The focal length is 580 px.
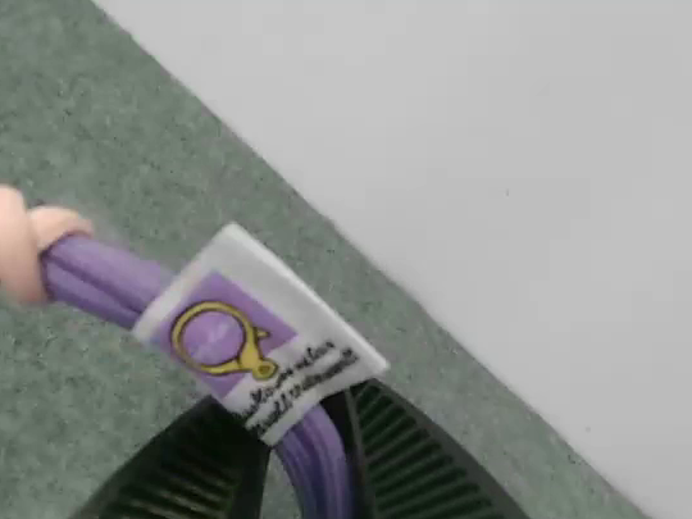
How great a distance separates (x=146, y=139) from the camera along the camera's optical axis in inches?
16.10

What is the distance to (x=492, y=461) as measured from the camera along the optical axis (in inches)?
18.33

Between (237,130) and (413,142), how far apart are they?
0.15m

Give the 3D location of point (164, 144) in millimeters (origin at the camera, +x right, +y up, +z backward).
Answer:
(-130, 83, -418)

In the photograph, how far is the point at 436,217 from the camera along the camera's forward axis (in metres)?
0.46

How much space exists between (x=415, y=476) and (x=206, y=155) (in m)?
0.39

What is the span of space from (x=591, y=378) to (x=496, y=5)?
32.3 cm

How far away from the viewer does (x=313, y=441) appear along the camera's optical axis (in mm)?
92

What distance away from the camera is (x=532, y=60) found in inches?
14.89

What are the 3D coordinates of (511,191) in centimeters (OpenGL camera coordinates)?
(12.5, 5.1, -43.3)

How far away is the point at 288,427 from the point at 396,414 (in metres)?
0.02

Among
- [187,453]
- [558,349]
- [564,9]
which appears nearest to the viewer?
[187,453]

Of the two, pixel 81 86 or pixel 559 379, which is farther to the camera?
pixel 559 379

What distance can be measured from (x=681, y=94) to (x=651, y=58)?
1.20 inches

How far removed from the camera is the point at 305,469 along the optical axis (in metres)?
0.09

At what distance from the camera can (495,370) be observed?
53.3cm

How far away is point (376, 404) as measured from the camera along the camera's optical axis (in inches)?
4.06

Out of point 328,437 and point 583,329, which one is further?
point 583,329

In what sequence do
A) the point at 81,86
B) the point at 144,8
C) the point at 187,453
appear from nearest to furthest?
the point at 187,453 → the point at 81,86 → the point at 144,8

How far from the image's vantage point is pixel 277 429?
0.09 metres

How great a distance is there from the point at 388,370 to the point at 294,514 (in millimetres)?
141

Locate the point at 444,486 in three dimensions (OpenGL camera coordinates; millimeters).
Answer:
(15, -34, -86)
